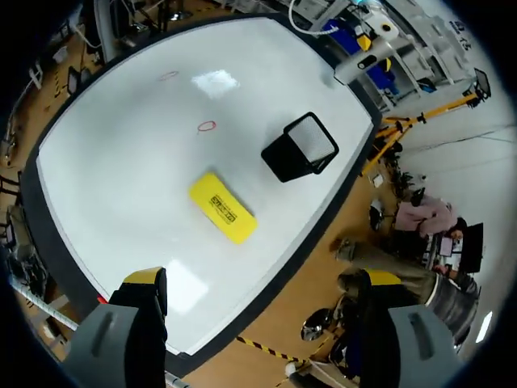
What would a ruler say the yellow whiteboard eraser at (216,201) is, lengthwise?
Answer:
111 millimetres
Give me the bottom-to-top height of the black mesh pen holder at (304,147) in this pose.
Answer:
98 millimetres
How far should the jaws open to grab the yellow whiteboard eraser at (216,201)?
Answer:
47 millimetres
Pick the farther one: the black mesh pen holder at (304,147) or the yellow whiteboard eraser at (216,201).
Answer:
The black mesh pen holder
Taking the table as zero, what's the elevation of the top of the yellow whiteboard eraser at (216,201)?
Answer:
26 millimetres
